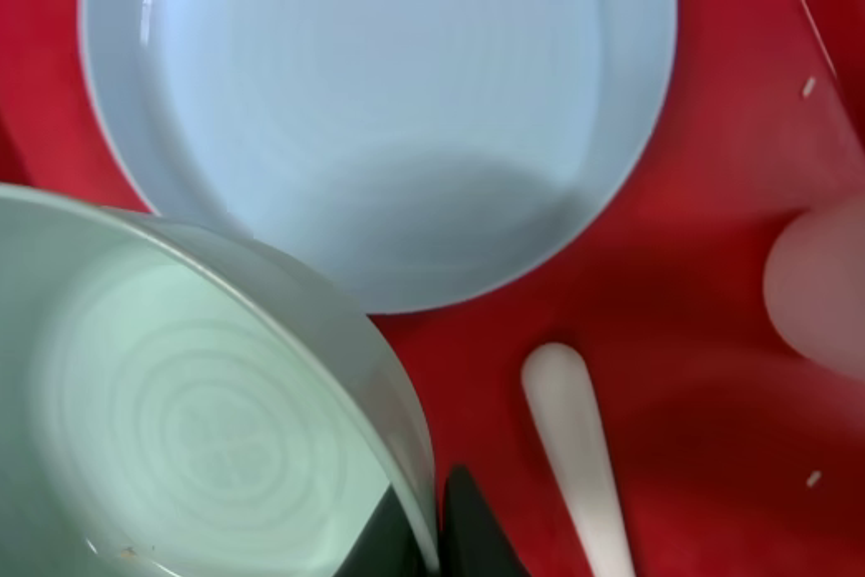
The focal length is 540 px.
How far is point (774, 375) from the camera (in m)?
0.187
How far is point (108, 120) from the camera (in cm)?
16.6
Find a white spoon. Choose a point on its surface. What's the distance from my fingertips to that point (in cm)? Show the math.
Where the fingertips would meet: pixel (434, 490), depth ≈ 9.5 cm
White spoon: pixel (555, 375), depth ≈ 18.0 cm
Ahead = object depth - fingertip depth = 18.0 - 9.5 = 8.5 cm
Right of the fingertips ≈ 4.0 cm
Down from the fingertips ≈ -0.9 cm
Distance = sqrt(ahead^2 + right^2 + down^2) = sqrt(8.5^2 + 4.0^2 + (-0.9)^2) = 9.4 cm
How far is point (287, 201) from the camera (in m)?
0.187
